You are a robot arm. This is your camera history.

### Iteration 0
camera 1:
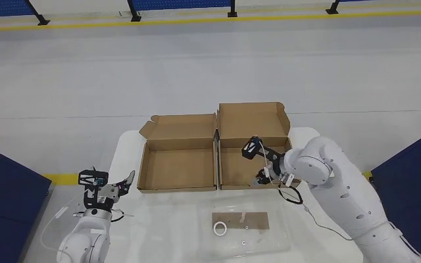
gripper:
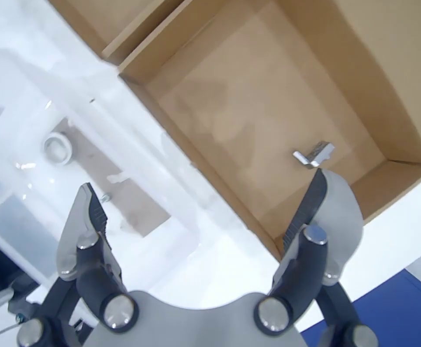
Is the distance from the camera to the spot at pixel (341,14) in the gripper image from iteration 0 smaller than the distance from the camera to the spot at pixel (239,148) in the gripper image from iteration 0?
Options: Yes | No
Yes
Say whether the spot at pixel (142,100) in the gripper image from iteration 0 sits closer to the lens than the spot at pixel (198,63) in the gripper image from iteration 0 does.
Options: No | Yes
Yes

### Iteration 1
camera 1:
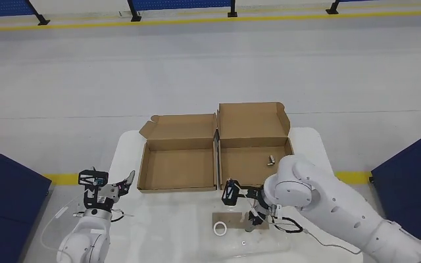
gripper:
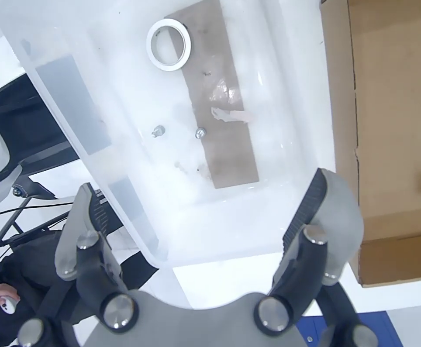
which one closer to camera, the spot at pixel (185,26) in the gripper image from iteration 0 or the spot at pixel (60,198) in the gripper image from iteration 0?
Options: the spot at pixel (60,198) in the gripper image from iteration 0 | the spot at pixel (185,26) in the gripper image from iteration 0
the spot at pixel (185,26) in the gripper image from iteration 0
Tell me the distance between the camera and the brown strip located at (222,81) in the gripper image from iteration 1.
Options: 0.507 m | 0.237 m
0.237 m
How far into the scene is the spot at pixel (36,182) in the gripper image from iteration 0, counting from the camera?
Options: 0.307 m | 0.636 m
0.307 m
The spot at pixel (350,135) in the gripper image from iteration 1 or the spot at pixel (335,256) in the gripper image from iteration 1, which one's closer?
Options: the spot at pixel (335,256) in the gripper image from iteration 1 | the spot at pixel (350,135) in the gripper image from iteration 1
the spot at pixel (335,256) in the gripper image from iteration 1
